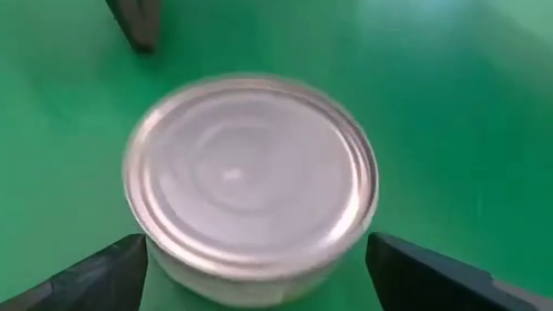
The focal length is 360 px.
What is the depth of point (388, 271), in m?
0.094
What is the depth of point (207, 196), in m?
0.111
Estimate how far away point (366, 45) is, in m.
0.223
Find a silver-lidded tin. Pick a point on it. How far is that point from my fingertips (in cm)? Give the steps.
Where the fingertips would meet: at (263, 248), depth ≈ 10.9 cm
Silver-lidded tin: at (251, 178), depth ≈ 11.4 cm
Forward = object depth − fingertip depth = 11.4 − 10.9 = 0.5 cm
Right of the fingertips ≈ -0.3 cm
Down from the fingertips ≈ -2.1 cm
Distance = √(forward² + right² + down²) = √(0.5² + (-0.3)² + (-2.1)²) = 2.2 cm
